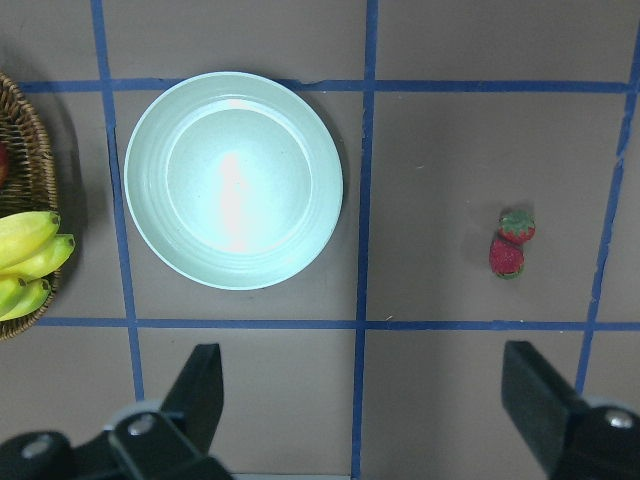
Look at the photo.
In this picture, how far from the camera is the spot at pixel x=331, y=152? Tell me briefly.
=> I'd say 419 mm.
Depth to the spot at pixel x=602, y=301, please. Tell me briefly.
=> 479 mm, roughly.
Estimate the real-world distance between the spot at pixel x=125, y=229 and the spot at pixel x=488, y=304. Tell me briefly.
=> 373 mm or so.
How far does the spot at pixel x=488, y=304 lie from the point of view of this shot? Tell me briefly.
=> It's 481 mm away.
Length of the straight line joining the spot at pixel x=463, y=349 and the spot at pixel x=602, y=301? Tell me briefly.
=> Best guess: 149 mm.
